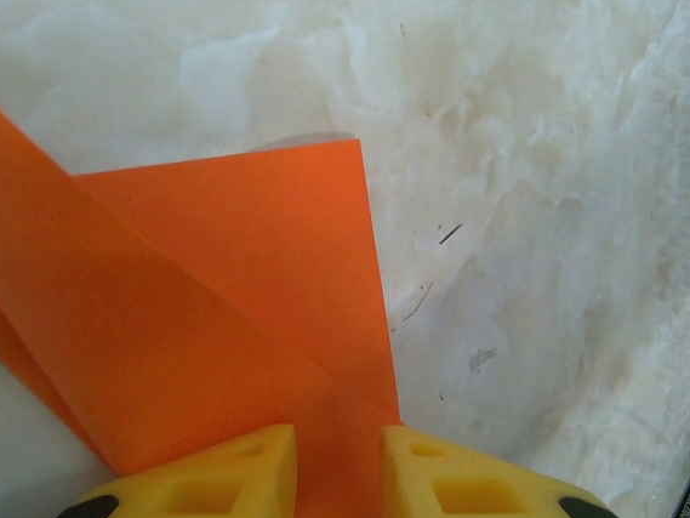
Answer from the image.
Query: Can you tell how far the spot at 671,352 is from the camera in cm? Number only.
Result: 27.5
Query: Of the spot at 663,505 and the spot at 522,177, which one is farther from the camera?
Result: spot at 663,505
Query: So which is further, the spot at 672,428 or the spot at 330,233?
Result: spot at 672,428
